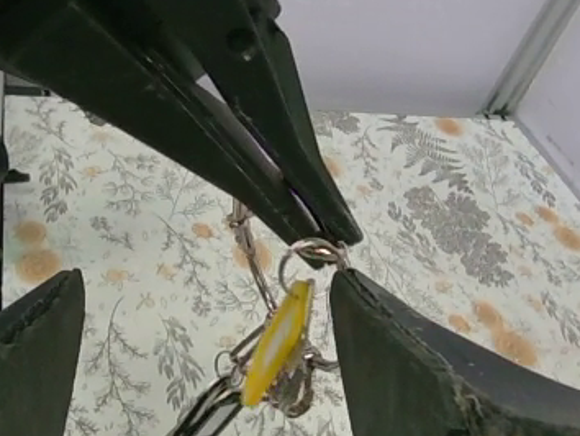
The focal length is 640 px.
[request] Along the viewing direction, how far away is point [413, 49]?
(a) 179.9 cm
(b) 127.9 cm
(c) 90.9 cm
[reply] c
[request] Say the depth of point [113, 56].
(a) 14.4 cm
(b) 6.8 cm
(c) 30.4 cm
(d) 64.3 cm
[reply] a
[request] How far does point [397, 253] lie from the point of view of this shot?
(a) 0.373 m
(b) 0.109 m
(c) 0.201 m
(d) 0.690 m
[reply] d
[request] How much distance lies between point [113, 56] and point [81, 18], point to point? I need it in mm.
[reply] 13 mm.
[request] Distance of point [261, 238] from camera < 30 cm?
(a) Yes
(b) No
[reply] b
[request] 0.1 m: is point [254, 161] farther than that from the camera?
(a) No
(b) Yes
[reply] b
